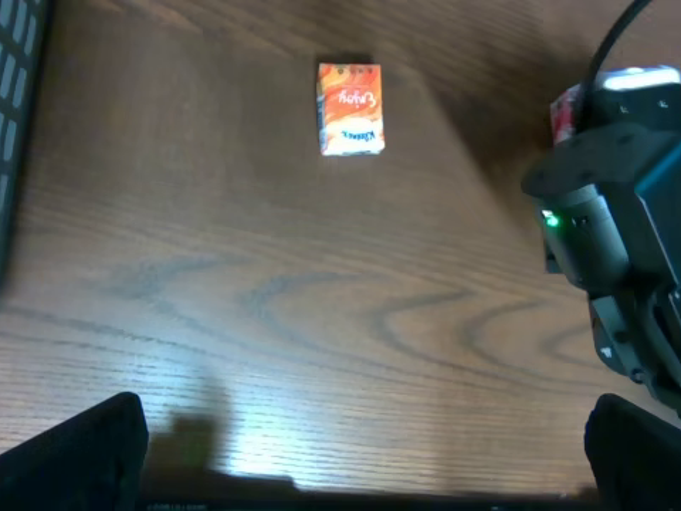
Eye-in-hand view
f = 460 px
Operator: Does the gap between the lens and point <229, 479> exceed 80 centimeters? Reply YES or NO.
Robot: NO
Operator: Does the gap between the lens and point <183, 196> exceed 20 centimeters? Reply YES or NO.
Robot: YES
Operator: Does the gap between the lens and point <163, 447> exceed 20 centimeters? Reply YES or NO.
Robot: YES
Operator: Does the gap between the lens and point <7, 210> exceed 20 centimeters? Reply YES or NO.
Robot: YES
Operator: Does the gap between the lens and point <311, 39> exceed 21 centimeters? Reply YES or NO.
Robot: YES
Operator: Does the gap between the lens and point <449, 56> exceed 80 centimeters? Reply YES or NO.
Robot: NO
